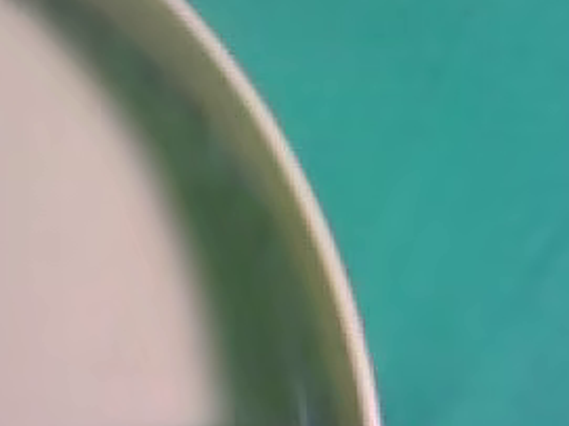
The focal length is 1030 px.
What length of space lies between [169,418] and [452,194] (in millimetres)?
72

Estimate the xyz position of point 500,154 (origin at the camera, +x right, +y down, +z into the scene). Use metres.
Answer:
(0.039, -0.011, 0.185)

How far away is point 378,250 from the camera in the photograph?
18.3 centimetres

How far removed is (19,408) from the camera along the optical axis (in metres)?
0.14

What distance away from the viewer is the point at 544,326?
0.18 m

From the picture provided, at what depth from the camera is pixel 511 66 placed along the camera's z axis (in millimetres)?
188

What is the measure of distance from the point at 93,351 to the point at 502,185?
83 mm

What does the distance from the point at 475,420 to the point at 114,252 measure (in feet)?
0.25

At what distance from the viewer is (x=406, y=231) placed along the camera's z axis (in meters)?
0.18

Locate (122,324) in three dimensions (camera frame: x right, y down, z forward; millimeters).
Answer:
(-21, 15, 138)

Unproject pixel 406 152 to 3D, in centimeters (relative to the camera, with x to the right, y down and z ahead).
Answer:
(2.2, -1.1, 18.6)

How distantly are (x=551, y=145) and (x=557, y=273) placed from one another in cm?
2.4

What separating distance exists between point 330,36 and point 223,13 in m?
0.02

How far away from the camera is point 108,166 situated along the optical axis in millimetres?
141

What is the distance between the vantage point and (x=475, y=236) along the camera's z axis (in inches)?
7.19

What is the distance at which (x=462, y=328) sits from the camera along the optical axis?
181 mm

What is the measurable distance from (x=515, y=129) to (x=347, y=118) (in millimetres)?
31

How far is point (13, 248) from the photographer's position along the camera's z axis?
0.14 metres
